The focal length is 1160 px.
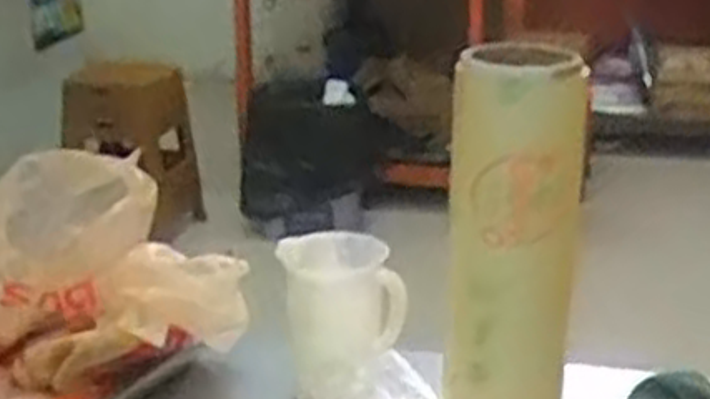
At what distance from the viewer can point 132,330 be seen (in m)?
0.91

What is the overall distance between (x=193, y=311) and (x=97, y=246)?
93mm

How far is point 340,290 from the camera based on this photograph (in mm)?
955

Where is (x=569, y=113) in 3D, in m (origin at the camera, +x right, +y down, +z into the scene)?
(0.152, -0.060, 0.817)

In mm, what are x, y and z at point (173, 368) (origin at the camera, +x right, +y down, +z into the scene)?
(-146, 136, 934)

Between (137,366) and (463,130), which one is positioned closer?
(463,130)

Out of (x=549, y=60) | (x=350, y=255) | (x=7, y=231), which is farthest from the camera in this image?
(x=350, y=255)

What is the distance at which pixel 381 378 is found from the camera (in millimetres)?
910

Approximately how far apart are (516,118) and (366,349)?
0.26 metres

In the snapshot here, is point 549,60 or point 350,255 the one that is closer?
point 549,60

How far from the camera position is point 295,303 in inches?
37.50

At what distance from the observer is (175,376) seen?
0.94 metres

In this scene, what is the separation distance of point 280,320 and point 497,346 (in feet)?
0.62

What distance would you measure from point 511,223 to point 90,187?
0.36 metres

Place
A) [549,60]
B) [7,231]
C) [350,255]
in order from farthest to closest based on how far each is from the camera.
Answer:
[350,255], [7,231], [549,60]

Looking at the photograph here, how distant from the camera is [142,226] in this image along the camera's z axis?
954mm

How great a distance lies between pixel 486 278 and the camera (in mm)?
835

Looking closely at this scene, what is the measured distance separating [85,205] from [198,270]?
0.373 feet

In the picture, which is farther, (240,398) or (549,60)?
(240,398)

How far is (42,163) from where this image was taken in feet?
2.97

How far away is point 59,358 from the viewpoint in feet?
2.94

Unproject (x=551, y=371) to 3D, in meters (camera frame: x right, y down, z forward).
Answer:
(0.152, 0.133, 0.892)

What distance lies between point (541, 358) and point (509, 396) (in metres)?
0.04
